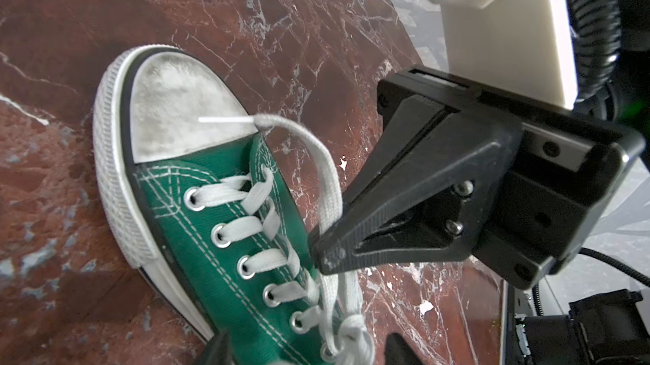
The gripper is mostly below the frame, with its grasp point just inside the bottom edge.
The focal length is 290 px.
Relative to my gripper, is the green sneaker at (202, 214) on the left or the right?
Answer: left
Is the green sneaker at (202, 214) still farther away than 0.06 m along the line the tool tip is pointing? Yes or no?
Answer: no
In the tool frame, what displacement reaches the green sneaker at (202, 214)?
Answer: 0.042 m left; 0.022 m up; 0.044 m forward
